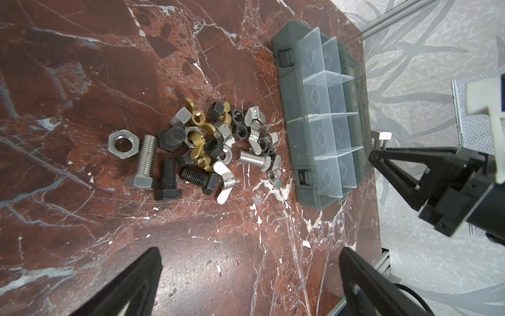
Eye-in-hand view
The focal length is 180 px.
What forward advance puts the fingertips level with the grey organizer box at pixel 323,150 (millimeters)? 249
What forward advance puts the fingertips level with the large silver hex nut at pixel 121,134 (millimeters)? 94
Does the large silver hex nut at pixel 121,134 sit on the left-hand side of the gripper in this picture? yes
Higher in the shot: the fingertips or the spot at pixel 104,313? the fingertips
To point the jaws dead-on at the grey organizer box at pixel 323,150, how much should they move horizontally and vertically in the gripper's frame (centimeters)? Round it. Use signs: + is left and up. (-14, -6)
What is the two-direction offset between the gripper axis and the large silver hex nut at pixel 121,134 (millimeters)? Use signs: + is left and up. (120, 32)
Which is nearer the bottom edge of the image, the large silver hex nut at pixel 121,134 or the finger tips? the finger tips
